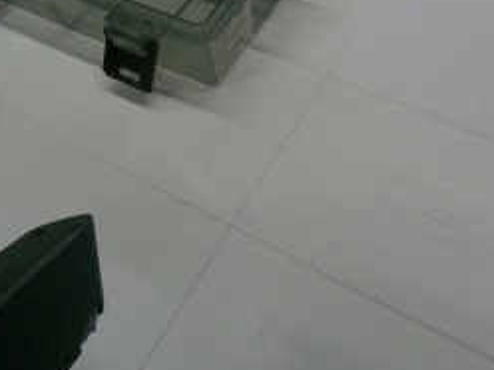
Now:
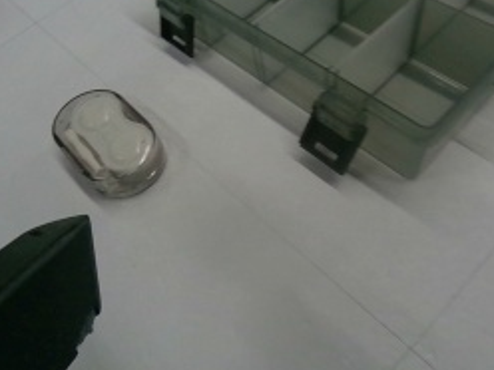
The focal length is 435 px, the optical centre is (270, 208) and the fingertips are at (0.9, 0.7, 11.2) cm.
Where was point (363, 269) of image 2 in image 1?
[181, 171]
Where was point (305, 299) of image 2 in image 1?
[132, 208]
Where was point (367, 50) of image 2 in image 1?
out of view
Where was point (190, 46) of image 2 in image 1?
out of view
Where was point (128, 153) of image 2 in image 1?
out of view
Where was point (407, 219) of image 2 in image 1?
[215, 121]
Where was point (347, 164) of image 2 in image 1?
[151, 81]
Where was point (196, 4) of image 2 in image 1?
out of view
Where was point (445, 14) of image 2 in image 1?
out of view
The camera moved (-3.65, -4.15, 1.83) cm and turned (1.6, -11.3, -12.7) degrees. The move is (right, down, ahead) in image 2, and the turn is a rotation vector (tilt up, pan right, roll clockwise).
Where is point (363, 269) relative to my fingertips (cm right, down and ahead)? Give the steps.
Same point in image 1: (181, 171)
Lens distortion: small
With the camera's turn undone = (181, 171) rotated by (-1.6, 11.3, 12.7) degrees = (276, 175)
Disparity in y = 175 - 269 = -94 px
Pixels from centre = 175 - 208 = -33 px
Depth = (focal length · move down - pixels from centre · move ahead) / disparity = (435 · (-4.15) - (-33) · 1.83) / (-94) = (-1805.25 - (-60.39)) / (-94) = -1744.86 / (-94) = 18.6 cm
Right of the camera = (x - centre x) · depth / focal length = (363 - 270) · 18.6 / 435 = 4.0 cm
Down from the camera = (y - centre y) · depth / focal length = (269 - 208) · 18.6 / 435 = 2.6 cm
Offset = (right, down, depth) - fingertips = (4.0, 2.6, 18.6) - (0.9, 0.7, 11.2) = (3.1, 1.9, 7.4) cm
Between the fingers? no
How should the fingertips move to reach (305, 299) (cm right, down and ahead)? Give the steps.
Same point in image 1: (132, 208)
Lens distortion: small
With the camera's turn undone = (132, 208) rotated by (-1.6, 11.3, 12.7) degrees = (223, 200)
Disparity in y = 200 - 299 = -99 px
Pixels from centre = 200 - 208 = -8 px
Depth = (focal length · move down - pixels from centre · move ahead) / disparity = (435 · (-4.15) - (-8) · 1.83) / (-99) = (-1805.25 - (-14.64)) / (-99) = -1790.61 / (-99) = 18.1 cm
Right of the camera = (x - centre x) · depth / focal length = (305 - 270) · 18.1 / 435 = 1.5 cm
Down from the camera = (y - centre y) · depth / focal length = (299 - 208) · 18.1 / 435 = 3.8 cm
Offset = (right, down, depth) - fingertips = (1.5, 3.8, 18.1) - (0.9, 0.7, 11.2) = (0.6, 3.1, 6.9) cm
Between the fingers? no
